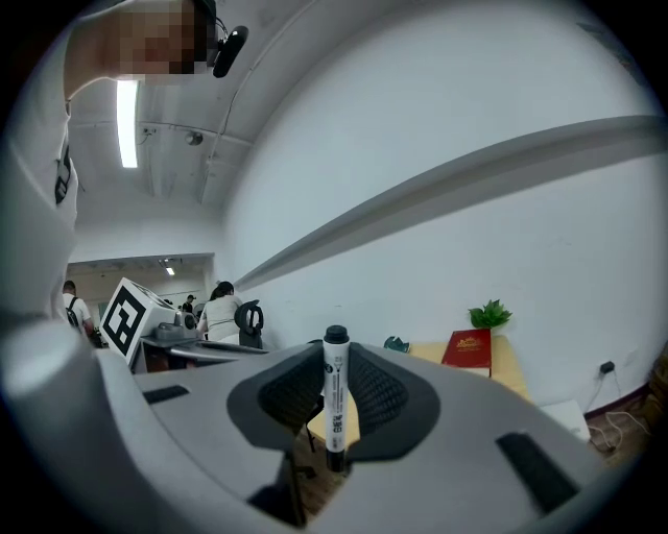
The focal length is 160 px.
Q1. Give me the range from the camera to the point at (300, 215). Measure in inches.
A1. 40.3 in

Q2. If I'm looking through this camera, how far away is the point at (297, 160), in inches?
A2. 39.9 in

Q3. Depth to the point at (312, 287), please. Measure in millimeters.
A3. 1237 mm

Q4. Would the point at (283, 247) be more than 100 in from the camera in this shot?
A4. No

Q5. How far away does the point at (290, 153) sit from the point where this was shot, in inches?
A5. 42.1 in

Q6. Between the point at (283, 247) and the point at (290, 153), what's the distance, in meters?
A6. 0.759 m

